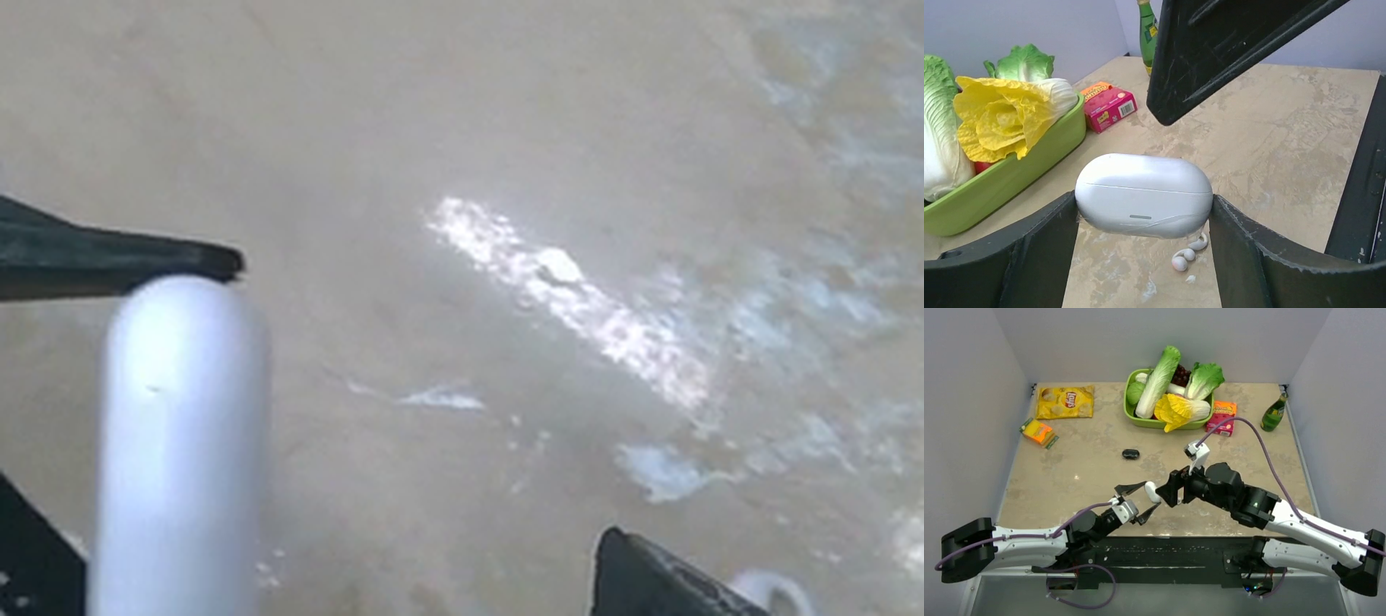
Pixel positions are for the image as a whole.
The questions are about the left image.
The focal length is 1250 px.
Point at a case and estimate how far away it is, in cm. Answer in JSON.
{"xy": [182, 490], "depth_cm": 17.2}
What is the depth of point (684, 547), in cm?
34.7
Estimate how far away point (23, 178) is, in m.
0.479
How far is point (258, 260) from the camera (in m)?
0.427
